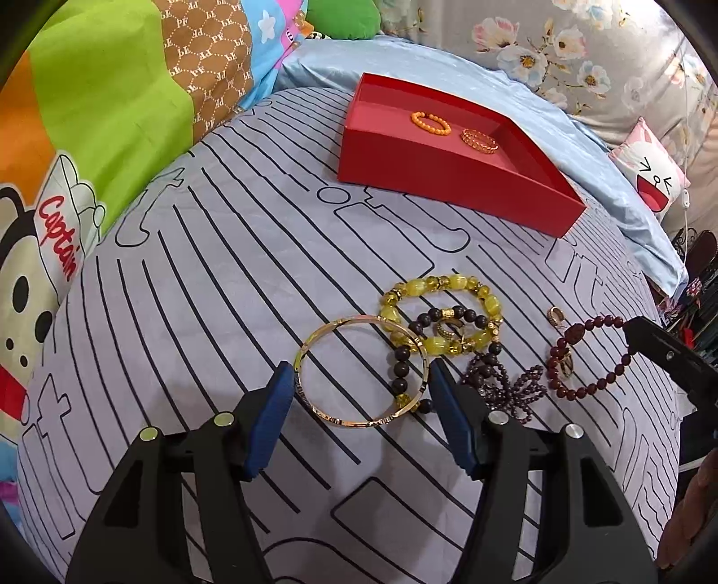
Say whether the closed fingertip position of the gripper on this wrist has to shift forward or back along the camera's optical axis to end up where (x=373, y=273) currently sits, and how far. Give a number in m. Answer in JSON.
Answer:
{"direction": "forward", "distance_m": 0.037}

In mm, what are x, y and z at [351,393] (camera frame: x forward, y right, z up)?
(127, -4, -49)

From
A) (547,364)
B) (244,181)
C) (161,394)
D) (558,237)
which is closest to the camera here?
(161,394)

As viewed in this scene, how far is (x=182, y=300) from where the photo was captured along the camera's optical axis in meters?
0.13

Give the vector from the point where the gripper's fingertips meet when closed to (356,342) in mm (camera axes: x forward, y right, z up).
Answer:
(12, -1, 8)

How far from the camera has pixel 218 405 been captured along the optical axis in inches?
4.37

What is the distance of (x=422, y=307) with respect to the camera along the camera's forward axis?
0.528ft

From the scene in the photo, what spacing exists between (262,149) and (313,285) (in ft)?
0.53

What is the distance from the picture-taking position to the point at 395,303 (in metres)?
0.16

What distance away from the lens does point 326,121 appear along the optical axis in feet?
0.91

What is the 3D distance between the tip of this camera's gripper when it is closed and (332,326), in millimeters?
25

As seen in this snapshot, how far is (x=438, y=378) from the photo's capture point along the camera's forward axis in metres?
0.10

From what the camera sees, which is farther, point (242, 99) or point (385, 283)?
point (242, 99)

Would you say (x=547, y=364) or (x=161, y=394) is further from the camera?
(x=547, y=364)

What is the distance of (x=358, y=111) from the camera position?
309 mm

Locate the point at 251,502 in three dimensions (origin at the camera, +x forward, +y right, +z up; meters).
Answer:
(0.089, -0.048, -0.093)

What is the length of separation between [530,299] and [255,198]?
0.721ft

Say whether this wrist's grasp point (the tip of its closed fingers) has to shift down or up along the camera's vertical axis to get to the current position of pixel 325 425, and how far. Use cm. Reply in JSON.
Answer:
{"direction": "down", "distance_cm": 2.7}

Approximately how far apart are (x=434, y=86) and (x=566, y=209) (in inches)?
13.07

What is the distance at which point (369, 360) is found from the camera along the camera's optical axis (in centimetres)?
13.9

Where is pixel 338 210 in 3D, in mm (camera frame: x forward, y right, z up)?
(191, -14, 58)

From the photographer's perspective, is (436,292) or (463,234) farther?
(463,234)

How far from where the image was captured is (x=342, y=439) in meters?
0.11

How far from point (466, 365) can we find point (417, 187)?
14.2cm

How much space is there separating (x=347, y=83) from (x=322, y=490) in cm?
50.2

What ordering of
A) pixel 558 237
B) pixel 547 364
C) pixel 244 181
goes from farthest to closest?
1. pixel 558 237
2. pixel 244 181
3. pixel 547 364

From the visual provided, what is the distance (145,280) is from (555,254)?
337 mm
